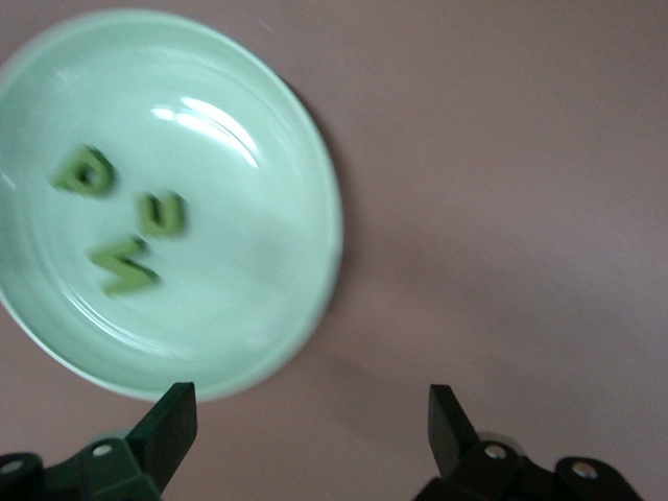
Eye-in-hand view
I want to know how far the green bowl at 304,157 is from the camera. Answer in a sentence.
The green bowl at 304,157 has a depth from the camera of 20.1 cm.

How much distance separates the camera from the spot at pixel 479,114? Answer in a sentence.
In camera coordinates, the spot at pixel 479,114 has a depth of 20.6 cm.

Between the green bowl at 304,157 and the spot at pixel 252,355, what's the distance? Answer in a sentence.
Going straight from the green bowl at 304,157 to the spot at pixel 252,355 covers 11.3 cm.

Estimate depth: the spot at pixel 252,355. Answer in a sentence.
The camera is separated from the spot at pixel 252,355 by 22.7 cm.

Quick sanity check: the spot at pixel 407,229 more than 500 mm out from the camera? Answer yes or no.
No.

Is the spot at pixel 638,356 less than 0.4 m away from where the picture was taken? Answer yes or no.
Yes.

